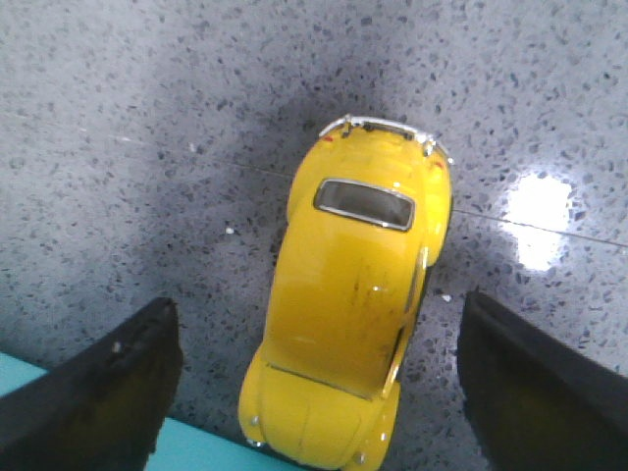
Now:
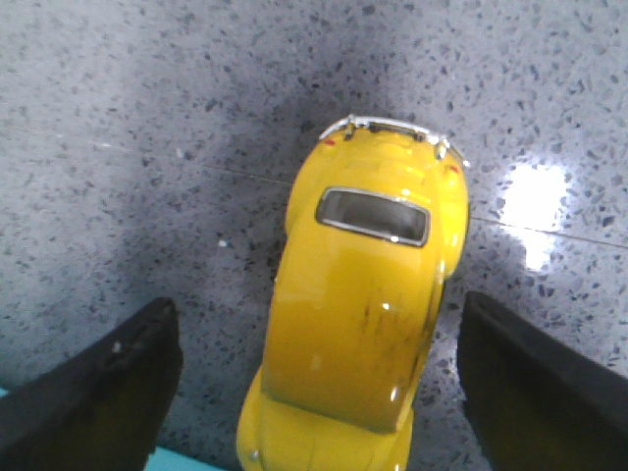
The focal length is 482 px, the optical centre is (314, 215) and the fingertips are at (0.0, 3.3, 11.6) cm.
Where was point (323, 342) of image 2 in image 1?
[317, 316]
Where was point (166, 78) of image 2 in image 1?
[182, 80]
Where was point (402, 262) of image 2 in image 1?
[389, 245]
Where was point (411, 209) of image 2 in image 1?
[399, 199]
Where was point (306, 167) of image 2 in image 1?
[306, 161]
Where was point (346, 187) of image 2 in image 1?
[342, 178]
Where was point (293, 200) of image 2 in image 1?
[294, 190]
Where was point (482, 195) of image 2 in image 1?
[466, 190]
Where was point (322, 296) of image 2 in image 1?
[317, 275]
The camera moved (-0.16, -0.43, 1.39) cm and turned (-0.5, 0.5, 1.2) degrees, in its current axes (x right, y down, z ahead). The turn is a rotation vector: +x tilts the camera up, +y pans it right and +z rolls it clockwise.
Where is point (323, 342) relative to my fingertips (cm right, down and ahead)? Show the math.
In image 1: (317, 316)
Lens distortion: small
Without the rotation = (317, 316) rotated by (0.5, -0.5, -1.2) degrees = (315, 312)
Shift in y = 312 − 342 = -30 px
Pixels from centre = 312 − 215 = 97 px
Depth = (focal length × move down − pixels from centre × move ahead) / shift = (482 × (-0.43) − 97 × 1.39) / (-30) = (-207.26 − 134.83) / (-30) = -342.09 / (-30) = 11.4 cm
Right of the camera = (x − centre x) × depth / focal length = (323 − 314) × 11.4 / 482 = 0.2 cm
Down from the camera = (y − centre y) × depth / focal length = (342 − 215) × 11.4 / 482 = 3.0 cm
From the fingertips = (right, down, depth) − fingertips = (0.2, 3.0, 11.4) − (0.0, 3.3, 11.6) = (0.2, -0.3, -0.2) cm
Is that point where the fingertips would close? yes
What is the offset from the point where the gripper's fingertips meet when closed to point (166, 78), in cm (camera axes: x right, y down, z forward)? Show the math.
In image 1: (182, 80)
Lens distortion: small
Without the rotation = (182, 80) rotated by (0.5, -0.5, -1.2) degrees = (174, 78)
Shift in x = 174 − 166 = 8 px, too small to triangulate
Depth ≈ 14.6 cm
Right of the camera = (x − centre x) × depth / focal length = (166 − 314) × 14.6 / 482 = -4.5 cm
Down from the camera = (y − centre y) × depth / focal length = (78 − 215) × 14.6 / 482 = -4.1 cm
From the fingertips = (right, down, depth) − fingertips = (-4.5, -4.1, 14.6) − (0.0, 3.3, 11.6) = (-4.5, -7.4, 3.0) cm
Is that point where the fingertips would close? no
